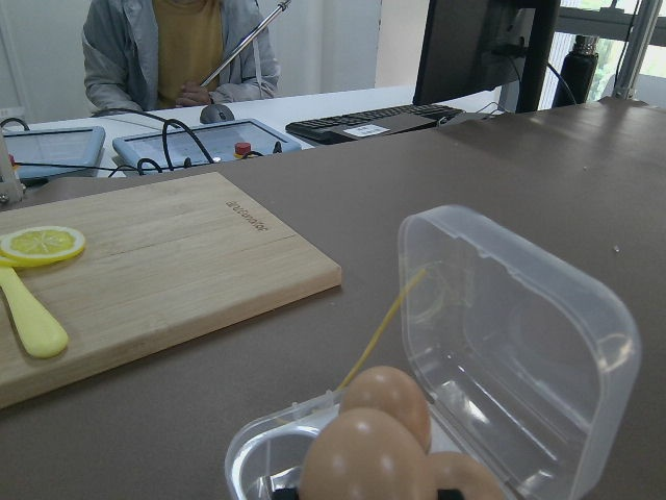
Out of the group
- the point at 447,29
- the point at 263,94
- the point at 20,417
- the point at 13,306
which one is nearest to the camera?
the point at 20,417

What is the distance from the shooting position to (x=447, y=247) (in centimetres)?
21.8

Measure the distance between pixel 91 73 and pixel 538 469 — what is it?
167.9cm

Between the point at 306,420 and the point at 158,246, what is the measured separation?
232 millimetres

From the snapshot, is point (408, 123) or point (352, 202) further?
point (408, 123)

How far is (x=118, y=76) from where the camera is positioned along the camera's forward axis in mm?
1510

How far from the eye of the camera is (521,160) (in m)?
0.679

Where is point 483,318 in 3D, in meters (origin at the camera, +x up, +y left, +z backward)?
(-0.034, -0.078, -0.251)

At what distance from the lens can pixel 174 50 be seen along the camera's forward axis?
145.6 centimetres

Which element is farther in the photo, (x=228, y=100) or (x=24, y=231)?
(x=228, y=100)

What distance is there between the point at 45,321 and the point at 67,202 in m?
0.201

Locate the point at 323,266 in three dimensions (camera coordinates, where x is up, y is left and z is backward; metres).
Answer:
(-0.011, 0.008, -0.388)

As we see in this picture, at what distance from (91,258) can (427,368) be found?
0.267m

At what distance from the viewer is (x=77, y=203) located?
458mm

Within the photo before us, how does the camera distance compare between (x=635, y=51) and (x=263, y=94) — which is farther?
(x=263, y=94)

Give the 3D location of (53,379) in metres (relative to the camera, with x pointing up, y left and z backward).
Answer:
(-0.074, 0.161, -0.278)

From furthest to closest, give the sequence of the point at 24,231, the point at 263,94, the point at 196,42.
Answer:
1. the point at 263,94
2. the point at 196,42
3. the point at 24,231

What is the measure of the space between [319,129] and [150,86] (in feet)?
2.418

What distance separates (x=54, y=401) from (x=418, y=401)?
0.208 metres

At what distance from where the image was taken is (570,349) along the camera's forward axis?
254 mm

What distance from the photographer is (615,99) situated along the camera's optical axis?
1070 mm

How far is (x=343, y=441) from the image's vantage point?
0.499 ft

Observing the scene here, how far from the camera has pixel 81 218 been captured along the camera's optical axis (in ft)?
1.423
